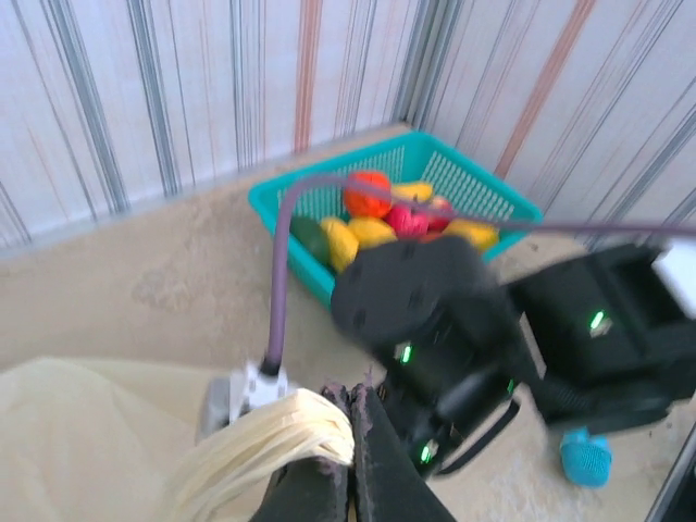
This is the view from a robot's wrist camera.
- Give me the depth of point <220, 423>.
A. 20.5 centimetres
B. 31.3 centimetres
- A.
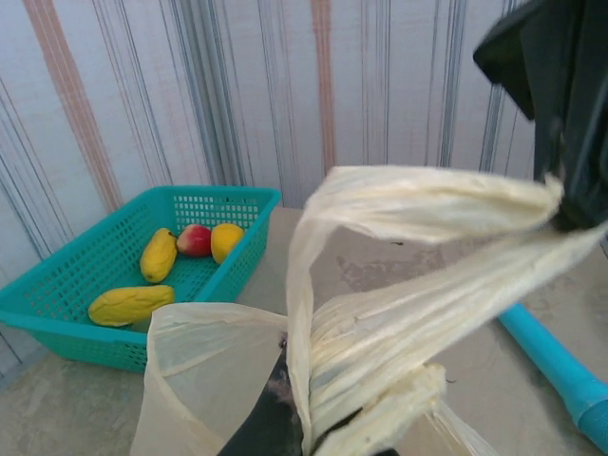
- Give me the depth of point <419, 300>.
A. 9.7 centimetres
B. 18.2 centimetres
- A.
